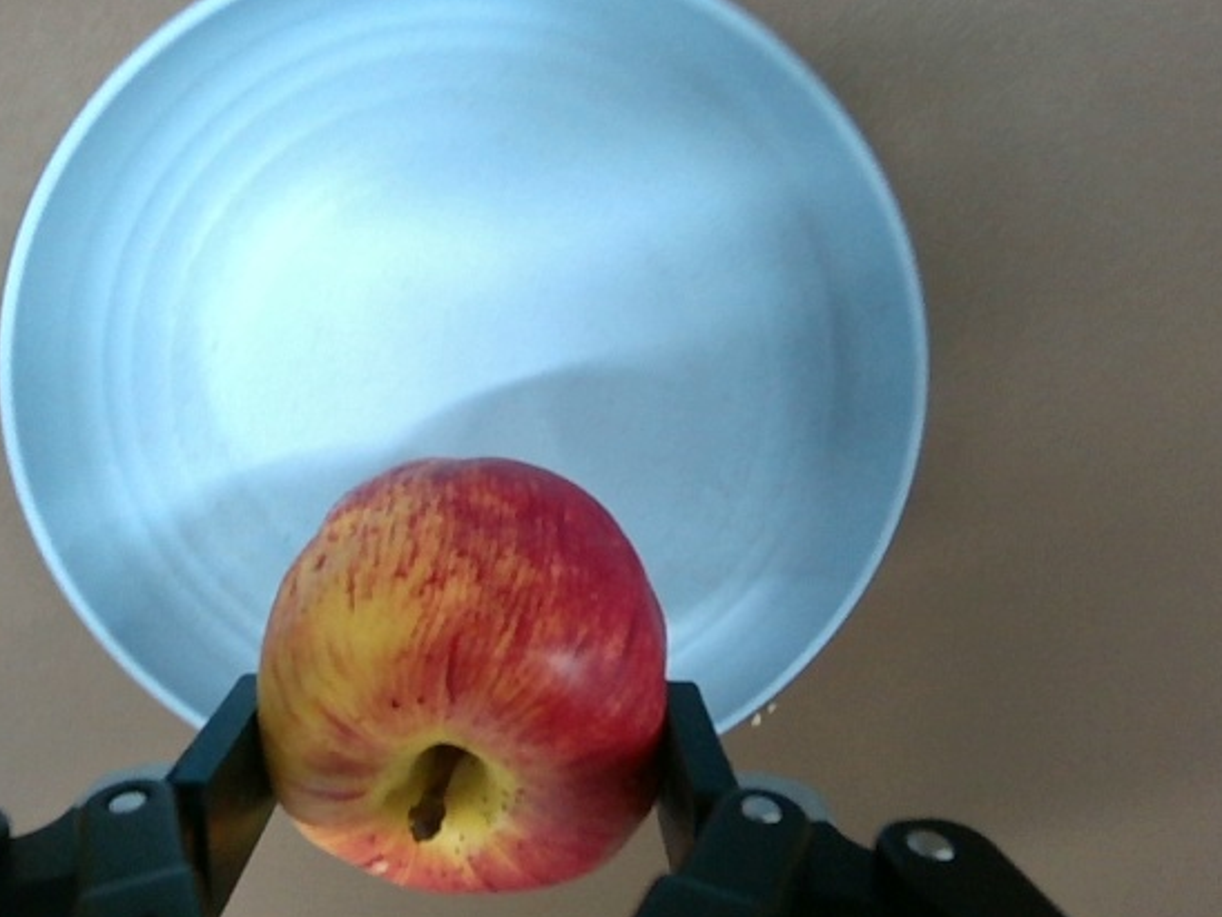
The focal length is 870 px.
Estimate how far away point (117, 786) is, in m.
0.114
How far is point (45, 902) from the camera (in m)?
0.102
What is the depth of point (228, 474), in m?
0.211
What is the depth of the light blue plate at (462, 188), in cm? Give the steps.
Physical size ≈ 19.2 cm
Edge pixels: (1, 319), (924, 330)
Size in pixels = √((924 − 1)² + (330 − 319)²) = 923 px
Distance from the camera = focal length × physical size ÷ size in pixels = 870 × 19.2 ÷ 923 = 18.1 cm
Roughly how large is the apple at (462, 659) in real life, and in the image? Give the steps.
Physical size ≈ 7.0 cm
Edge pixels: (462, 460), (462, 891)
Size in pixels = 891 − 460 = 431 px
